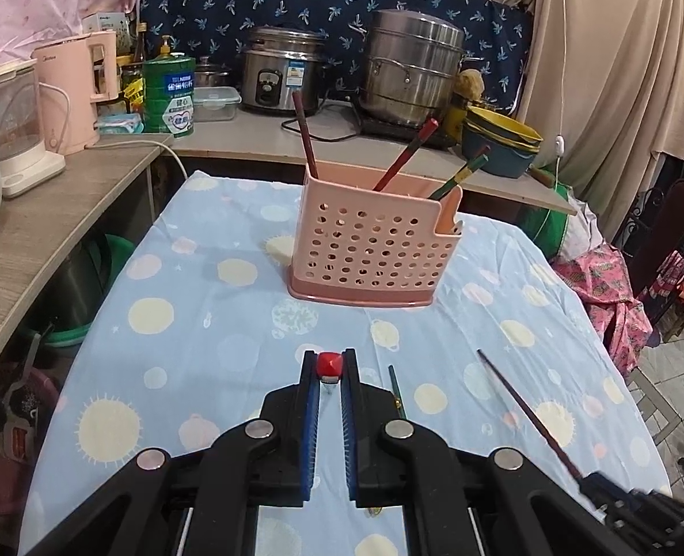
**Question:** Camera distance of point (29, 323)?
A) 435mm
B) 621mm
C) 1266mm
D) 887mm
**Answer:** A

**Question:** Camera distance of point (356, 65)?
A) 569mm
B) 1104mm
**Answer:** B

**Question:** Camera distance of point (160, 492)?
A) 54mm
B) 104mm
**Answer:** A

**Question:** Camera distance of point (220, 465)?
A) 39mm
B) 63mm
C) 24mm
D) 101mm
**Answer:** B

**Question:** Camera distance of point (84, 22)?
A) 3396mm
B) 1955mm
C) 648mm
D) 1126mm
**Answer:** C

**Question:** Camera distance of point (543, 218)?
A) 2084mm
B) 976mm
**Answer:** B

